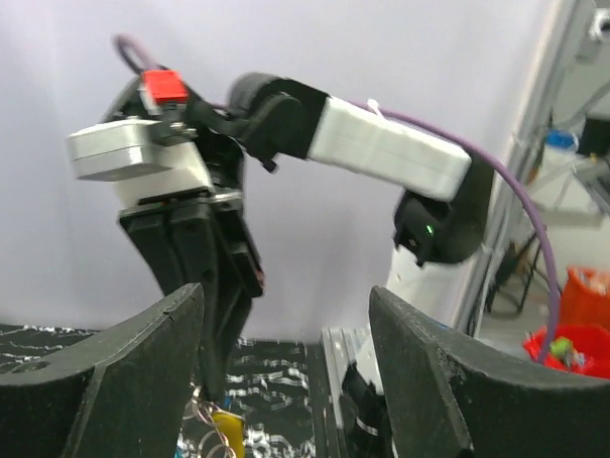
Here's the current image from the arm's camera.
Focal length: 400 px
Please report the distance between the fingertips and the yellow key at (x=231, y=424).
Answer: 15.2 centimeters
